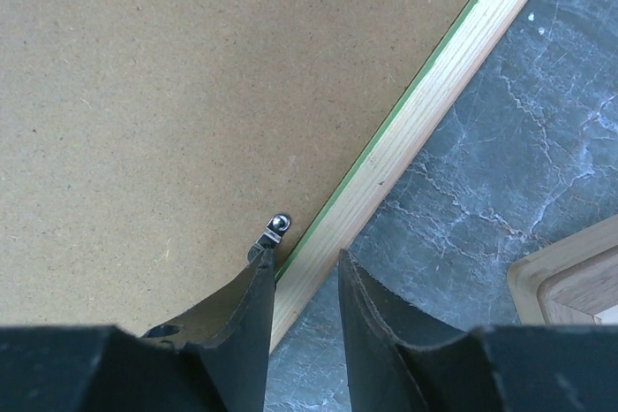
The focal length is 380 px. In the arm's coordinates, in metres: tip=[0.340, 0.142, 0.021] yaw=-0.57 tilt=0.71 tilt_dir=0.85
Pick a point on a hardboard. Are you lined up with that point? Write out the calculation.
Hardboard: at (616, 286)
Spot straight below the gripper: (306, 257)
Error right in the image ≈ 0.128 m
Error up in the image ≈ -0.016 m
Image right, in the arm's axes = (cos(yaw), sin(yaw)) = (cos(-0.57), sin(-0.57)) = (0.842, -0.540)
Image up, in the arm's axes = (-sin(yaw), cos(yaw)) = (0.540, 0.842)
Move = error right × image right + error up × image up = 0.128 × (0.842, -0.540) + (-0.016) × (0.540, 0.842) = (0.099, -0.083) m
Goal = tip + move = (0.340, 0.142) + (0.099, -0.083) = (0.439, 0.059) m
Length of the move = √(0.099² + (-0.083)²) = 0.129 m
Lined up (within 0.02 m)? 0.129 ≥ 0.02, so no
